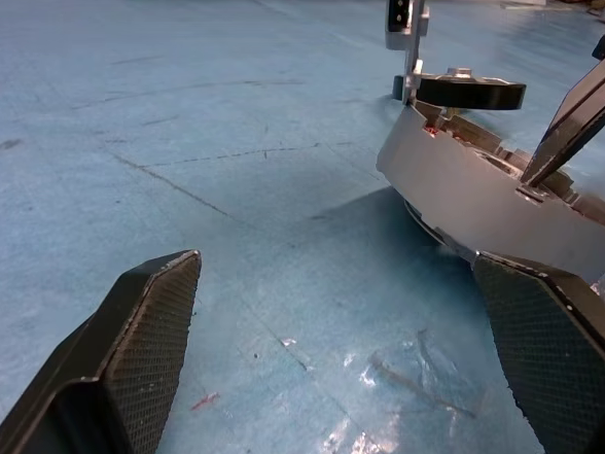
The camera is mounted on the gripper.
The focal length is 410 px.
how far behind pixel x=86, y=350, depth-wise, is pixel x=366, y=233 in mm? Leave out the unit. 100
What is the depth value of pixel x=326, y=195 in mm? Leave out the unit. 178
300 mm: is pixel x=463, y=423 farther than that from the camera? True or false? False
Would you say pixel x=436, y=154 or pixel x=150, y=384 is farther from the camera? pixel x=436, y=154
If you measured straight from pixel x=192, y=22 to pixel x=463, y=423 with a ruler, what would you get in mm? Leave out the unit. 386
